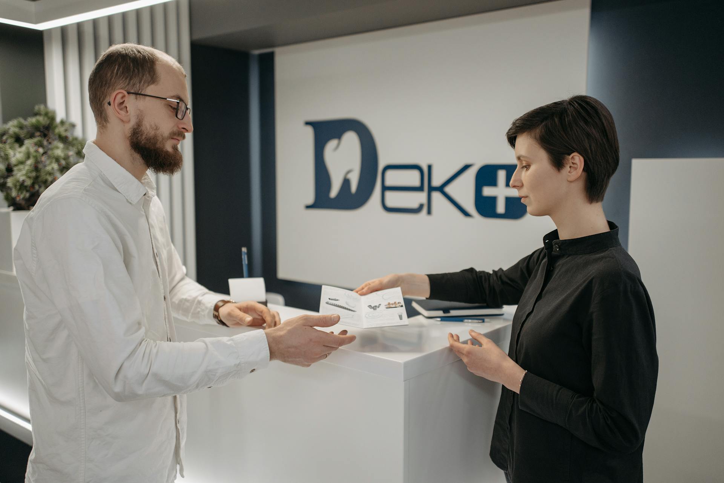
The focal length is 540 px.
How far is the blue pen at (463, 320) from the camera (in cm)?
198.2
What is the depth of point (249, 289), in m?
2.037
